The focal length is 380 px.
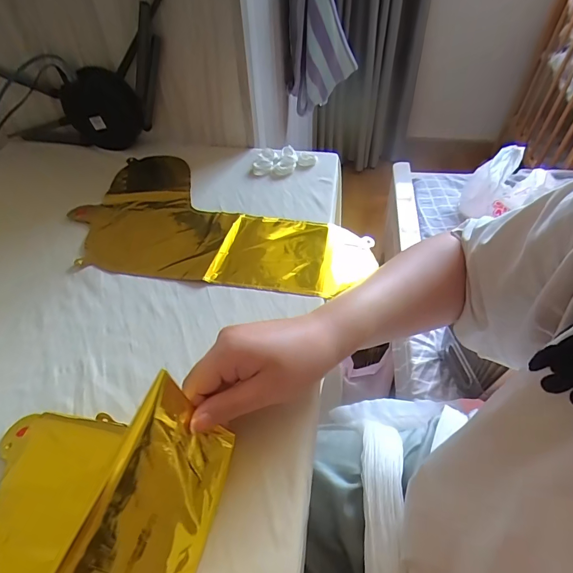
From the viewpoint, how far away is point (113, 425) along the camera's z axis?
1.026ft

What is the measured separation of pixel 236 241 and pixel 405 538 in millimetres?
370

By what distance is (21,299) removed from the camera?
0.420m

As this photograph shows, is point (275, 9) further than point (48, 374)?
Yes

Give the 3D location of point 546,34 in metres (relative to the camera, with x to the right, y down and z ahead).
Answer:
(1.174, -1.138, 1.734)

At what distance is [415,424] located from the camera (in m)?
0.590

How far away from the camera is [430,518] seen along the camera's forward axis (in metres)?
0.375

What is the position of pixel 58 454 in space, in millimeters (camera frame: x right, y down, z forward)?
(-176, 130, 296)

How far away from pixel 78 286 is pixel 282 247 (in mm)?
232

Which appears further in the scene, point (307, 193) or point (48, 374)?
point (307, 193)

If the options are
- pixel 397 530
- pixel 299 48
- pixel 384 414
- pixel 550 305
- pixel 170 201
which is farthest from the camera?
pixel 299 48

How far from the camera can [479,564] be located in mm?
306

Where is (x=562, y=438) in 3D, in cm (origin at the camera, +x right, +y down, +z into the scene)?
(18.0, 9.9, 25.0)

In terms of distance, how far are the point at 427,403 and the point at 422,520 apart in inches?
10.61

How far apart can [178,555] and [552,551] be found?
0.231 meters

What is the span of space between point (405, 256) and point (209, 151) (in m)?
0.384

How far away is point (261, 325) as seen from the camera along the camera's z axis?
0.982 ft

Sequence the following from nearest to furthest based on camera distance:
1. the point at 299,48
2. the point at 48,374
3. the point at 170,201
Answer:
the point at 48,374, the point at 170,201, the point at 299,48

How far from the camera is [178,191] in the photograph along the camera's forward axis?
53.6 cm

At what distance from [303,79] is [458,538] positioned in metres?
0.855

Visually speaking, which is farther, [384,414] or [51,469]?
[384,414]

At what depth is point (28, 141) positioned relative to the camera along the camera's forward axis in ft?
2.159

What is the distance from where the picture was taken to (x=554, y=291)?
0.276m
